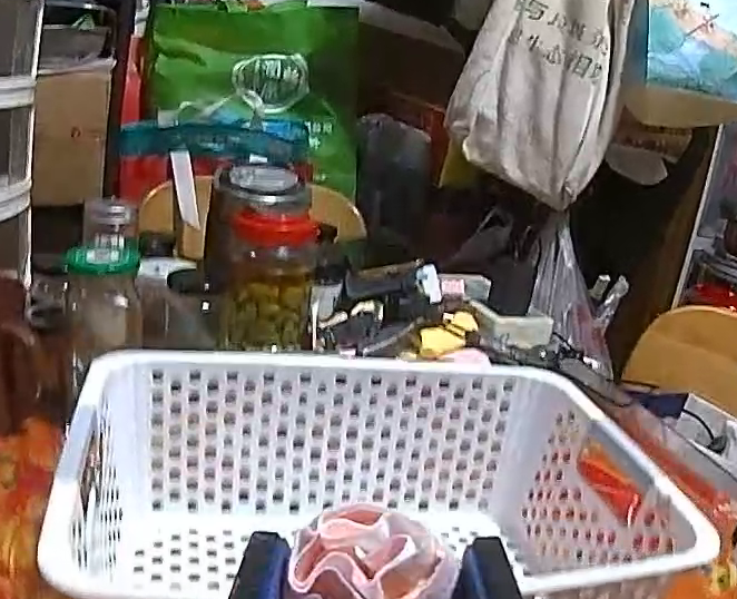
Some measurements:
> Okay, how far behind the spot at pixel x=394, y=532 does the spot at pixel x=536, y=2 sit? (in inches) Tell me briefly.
The spot at pixel x=536, y=2 sits 30.7 inches further back.
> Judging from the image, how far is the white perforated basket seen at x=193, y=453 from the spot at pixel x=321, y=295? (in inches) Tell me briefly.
I get 14.5 inches.
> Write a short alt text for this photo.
A gripper holds a crumpled pink item over a white perforated basket on a cluttered table.
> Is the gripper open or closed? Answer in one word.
Open
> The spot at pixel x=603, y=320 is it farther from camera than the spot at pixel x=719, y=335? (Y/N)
Y
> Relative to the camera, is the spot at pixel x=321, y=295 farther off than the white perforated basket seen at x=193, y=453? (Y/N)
Y
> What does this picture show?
It shows a white plastic basket in front of glass jars, bags and other clutter, with a folded pink item between two dark gripper jaws at the bottom.
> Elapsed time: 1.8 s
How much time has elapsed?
The elapsed time is 1.8 s.
